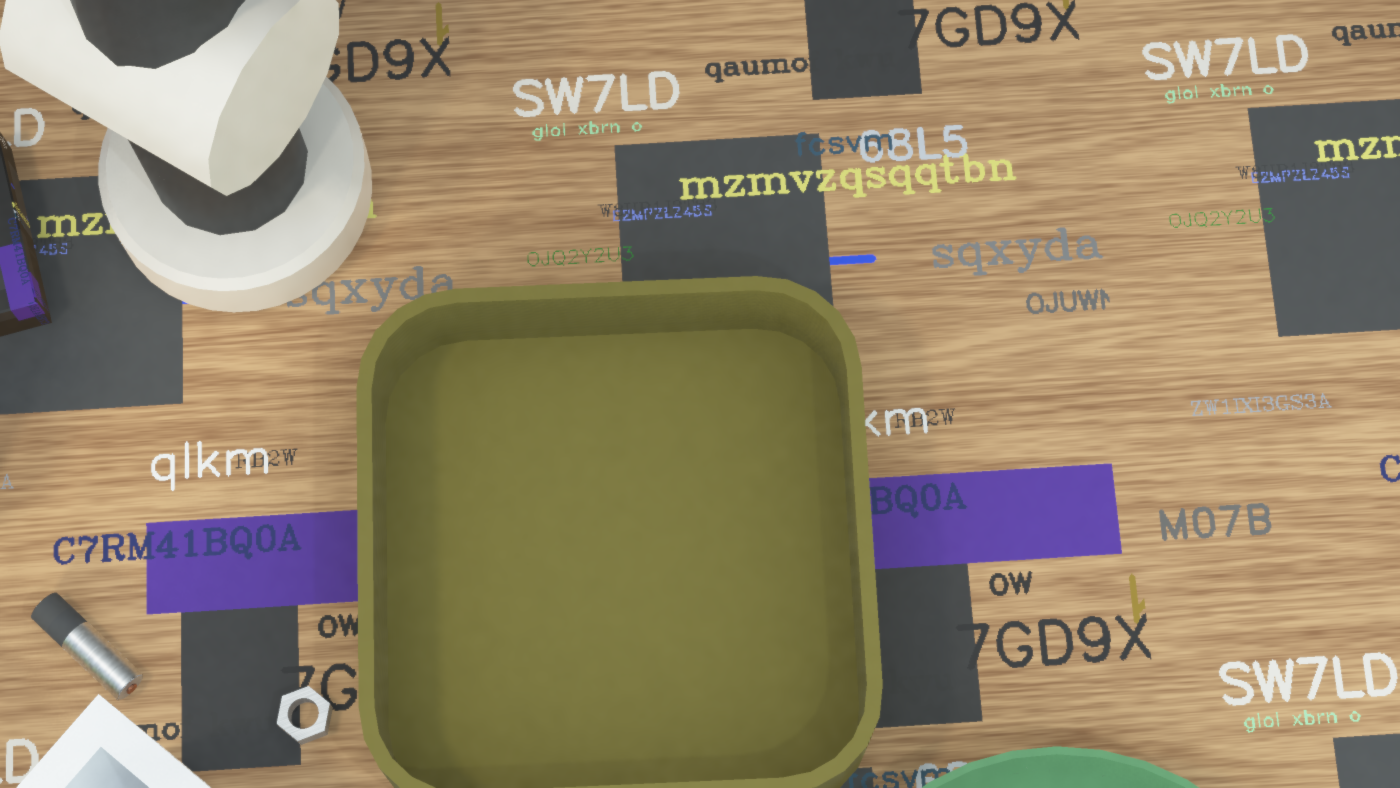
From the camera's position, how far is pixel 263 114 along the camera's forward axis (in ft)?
3.12

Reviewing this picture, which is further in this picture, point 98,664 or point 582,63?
point 582,63

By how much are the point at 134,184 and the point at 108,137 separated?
0.081 feet

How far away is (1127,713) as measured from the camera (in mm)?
1046

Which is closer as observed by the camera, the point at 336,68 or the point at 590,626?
the point at 590,626

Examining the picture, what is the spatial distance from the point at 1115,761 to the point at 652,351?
0.26 metres

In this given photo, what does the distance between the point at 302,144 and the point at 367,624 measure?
0.667 feet

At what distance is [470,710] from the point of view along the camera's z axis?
1042 millimetres

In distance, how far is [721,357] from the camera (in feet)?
3.56

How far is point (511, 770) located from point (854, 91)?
0.33 meters

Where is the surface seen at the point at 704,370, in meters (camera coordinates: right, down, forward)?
(0.002, -0.010, 1.084)

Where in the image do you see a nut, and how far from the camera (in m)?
[293, 703], 1.038 m

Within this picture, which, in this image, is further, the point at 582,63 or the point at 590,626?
the point at 582,63

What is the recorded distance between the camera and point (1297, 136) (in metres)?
1.12

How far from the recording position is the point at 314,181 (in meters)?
1.07

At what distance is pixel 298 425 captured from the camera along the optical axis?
108.0 centimetres

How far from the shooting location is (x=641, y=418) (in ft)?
3.54

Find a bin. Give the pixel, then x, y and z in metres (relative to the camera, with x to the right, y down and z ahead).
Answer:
[616, 539], at (-0.034, 0.059, 1.063)

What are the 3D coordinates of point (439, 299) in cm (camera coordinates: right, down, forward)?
(-10.4, -3.8, 104.1)
